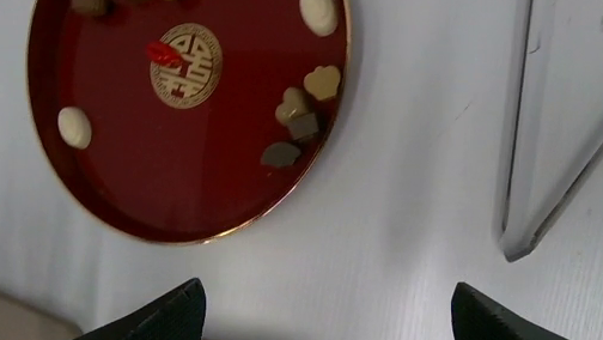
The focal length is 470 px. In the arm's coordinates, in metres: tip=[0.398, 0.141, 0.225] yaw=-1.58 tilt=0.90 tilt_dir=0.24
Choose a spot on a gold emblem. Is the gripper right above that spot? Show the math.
Gold emblem: at (184, 65)
Where the gripper would land: (414, 258)
Gap right in the image ~ -0.192 m
Gap up in the image ~ 0.158 m
Image right, in the arm's axes = (cos(yaw), sin(yaw)) = (cos(-1.58), sin(-1.58)) = (-0.009, -1.000)
Image up, in the arm's axes = (-sin(yaw), cos(yaw)) = (1.000, -0.009)
Move = gap right * image right + gap up * image up = -0.192 * (-0.009, -1.000) + 0.158 * (1.000, -0.009) = (0.160, 0.191) m
Target = tip + move = (0.398, 0.141) + (0.160, 0.191) = (0.558, 0.332) m
Length of the move = sqrt(0.160**2 + 0.191**2) = 0.249 m
Lined up (within 0.02 m)? 0.249 >= 0.02, so no
